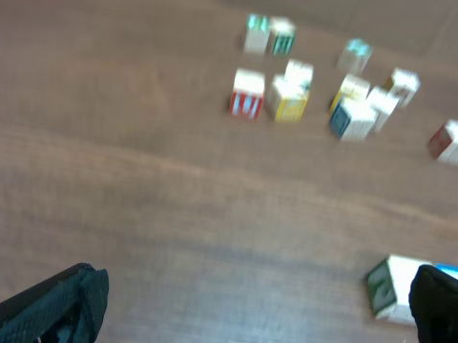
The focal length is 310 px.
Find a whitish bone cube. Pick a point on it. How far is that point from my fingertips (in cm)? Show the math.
Where the fingertips would meet: at (244, 281), depth ~ 9.5 cm
Whitish bone cube: at (402, 85), depth ~ 37.6 cm
Ahead = object depth - fingertip depth = 37.6 - 9.5 = 28.1 cm
Right of the fingertips ~ 19.0 cm
Down from the fingertips ~ -14.0 cm
Total distance = sqrt(ahead**2 + right**2 + down**2) = sqrt(28.1**2 + 19.0**2 + (-14.0)**2) = 36.7 cm
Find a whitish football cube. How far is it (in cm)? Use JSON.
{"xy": [454, 143], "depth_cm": 31.8}
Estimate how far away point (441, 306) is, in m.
0.079
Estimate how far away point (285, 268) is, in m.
0.211
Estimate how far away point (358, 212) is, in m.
0.259
